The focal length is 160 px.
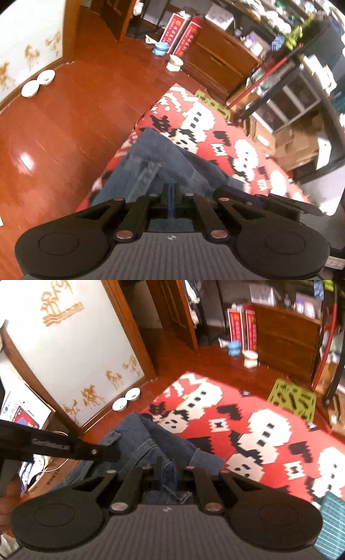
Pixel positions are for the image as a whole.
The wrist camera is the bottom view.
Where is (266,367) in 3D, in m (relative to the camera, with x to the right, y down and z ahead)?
(0.772, -0.416, 1.015)

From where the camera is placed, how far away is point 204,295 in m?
1.282

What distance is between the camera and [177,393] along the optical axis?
0.277 meters

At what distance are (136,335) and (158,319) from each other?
127.9 cm

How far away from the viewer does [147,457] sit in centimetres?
19.3

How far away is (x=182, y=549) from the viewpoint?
35mm

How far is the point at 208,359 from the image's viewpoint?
1293mm

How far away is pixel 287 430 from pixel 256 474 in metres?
0.081

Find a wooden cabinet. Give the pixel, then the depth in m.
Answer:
[287, 338], 0.697 m

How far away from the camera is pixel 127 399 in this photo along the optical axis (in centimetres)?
122.9

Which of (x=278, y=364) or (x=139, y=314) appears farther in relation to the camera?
(x=139, y=314)

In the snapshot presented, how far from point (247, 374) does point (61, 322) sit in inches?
53.66

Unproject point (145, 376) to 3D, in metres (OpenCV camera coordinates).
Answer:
(-0.183, -0.391, 1.350)

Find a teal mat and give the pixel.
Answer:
[332, 516]

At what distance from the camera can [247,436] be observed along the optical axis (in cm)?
18.7

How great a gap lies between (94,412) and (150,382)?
538mm

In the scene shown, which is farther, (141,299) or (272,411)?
(141,299)

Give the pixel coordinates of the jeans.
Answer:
(151, 443)

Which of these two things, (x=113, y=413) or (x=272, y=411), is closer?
(x=272, y=411)

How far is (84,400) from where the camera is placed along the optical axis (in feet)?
3.729

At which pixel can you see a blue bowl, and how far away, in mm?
(234,347), 1195 mm
